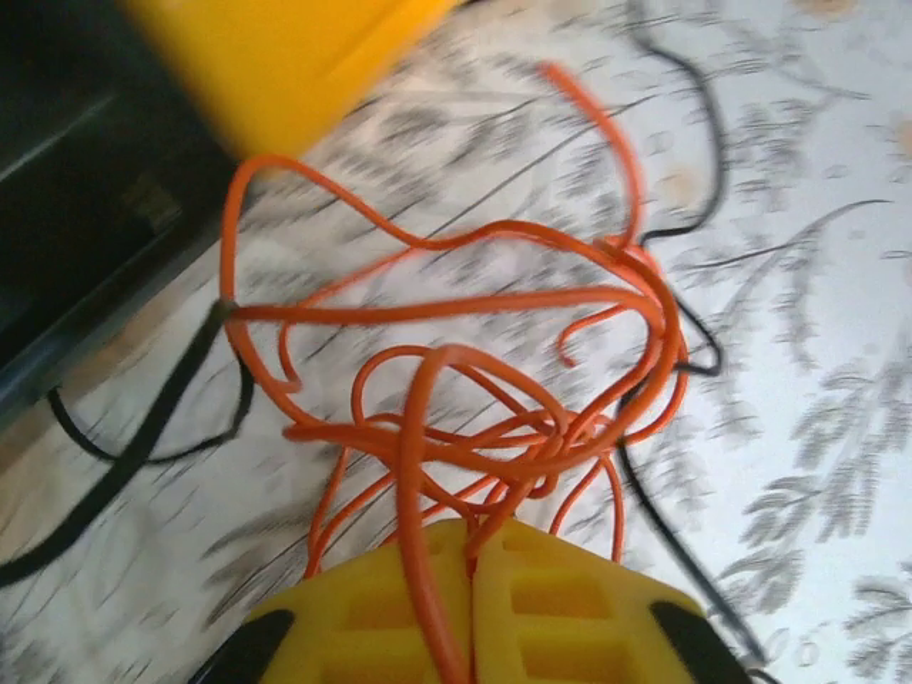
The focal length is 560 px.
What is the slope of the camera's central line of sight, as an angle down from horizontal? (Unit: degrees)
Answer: 74
